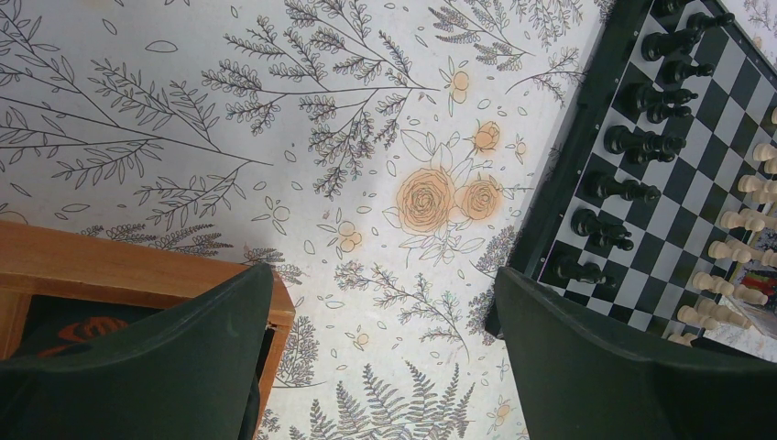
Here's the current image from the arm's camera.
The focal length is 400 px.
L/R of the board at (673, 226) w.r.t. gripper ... Right.
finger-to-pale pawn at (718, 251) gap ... 366 mm.
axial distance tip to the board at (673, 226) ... 127 mm.
